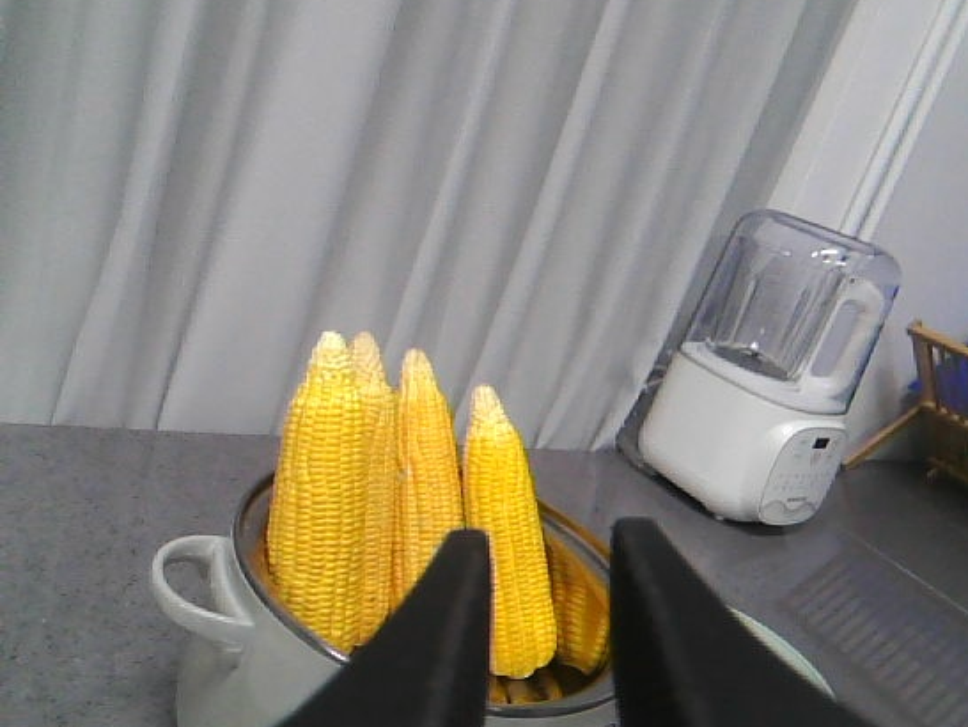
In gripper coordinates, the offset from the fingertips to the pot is 0.127 meters to the left, 0.199 meters down and 0.222 meters forward.
